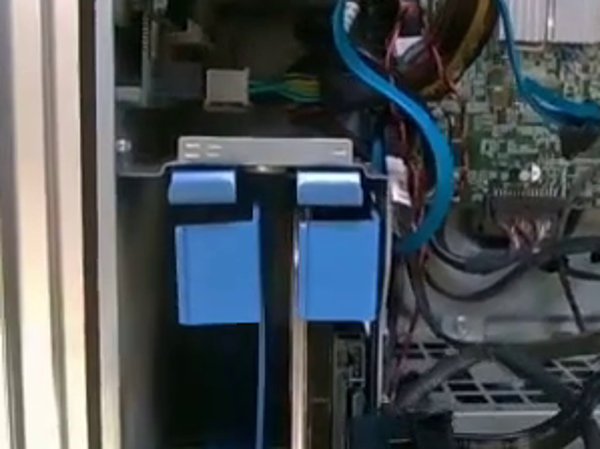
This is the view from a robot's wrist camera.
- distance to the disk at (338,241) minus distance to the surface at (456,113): -13.2 centimetres
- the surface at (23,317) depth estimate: 36.1 centimetres
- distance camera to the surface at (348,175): 20.1 centimetres
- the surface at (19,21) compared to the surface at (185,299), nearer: the surface at (185,299)
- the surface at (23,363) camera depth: 36.3 centimetres
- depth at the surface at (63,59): 34.8 centimetres
